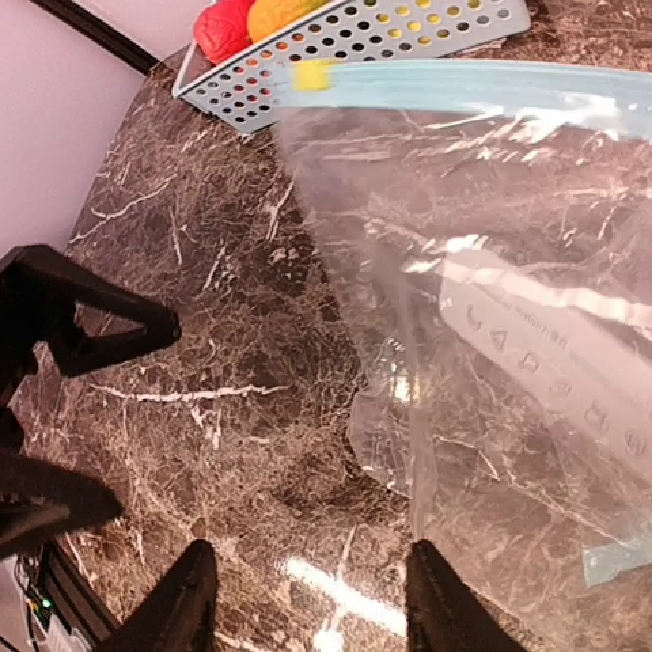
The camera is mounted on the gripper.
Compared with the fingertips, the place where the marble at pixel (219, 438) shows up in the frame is higher.
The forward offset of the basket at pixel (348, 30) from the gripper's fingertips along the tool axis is 27.9 cm.
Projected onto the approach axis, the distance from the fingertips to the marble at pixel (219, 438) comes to 18.4 cm.
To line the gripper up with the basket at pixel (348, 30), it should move 2.5 cm right and 15.3 cm up.
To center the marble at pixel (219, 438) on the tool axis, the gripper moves 6.4 cm left and 11.5 cm down.
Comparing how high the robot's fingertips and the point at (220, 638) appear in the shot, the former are higher.
